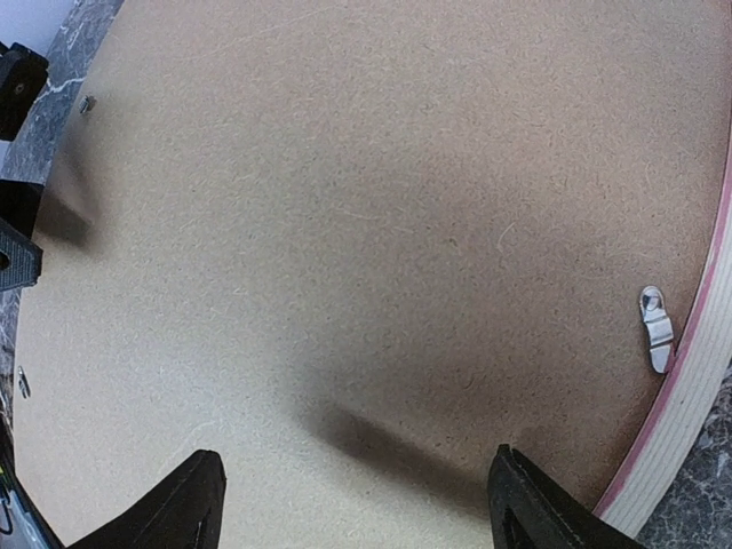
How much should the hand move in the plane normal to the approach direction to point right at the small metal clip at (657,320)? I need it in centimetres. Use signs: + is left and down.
-8.2, -3.9
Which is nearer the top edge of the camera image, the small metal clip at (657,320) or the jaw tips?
the small metal clip at (657,320)
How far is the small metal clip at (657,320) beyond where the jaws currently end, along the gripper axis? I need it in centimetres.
0.9
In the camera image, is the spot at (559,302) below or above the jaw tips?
above
